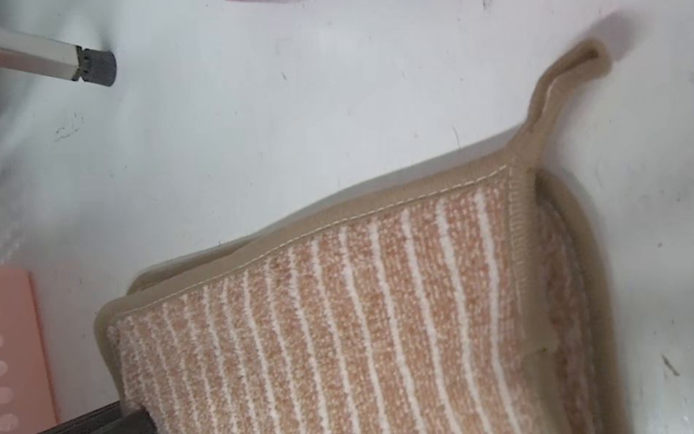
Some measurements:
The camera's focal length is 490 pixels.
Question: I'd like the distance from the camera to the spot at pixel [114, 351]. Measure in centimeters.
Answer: About 26 cm

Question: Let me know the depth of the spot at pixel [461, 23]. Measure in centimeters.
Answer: About 13 cm

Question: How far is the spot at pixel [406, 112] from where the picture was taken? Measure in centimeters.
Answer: About 14 cm

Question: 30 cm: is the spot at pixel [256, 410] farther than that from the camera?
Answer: No

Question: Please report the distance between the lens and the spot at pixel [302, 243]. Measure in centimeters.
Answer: About 17 cm

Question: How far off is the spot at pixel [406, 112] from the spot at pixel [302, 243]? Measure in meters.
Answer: About 0.05 m

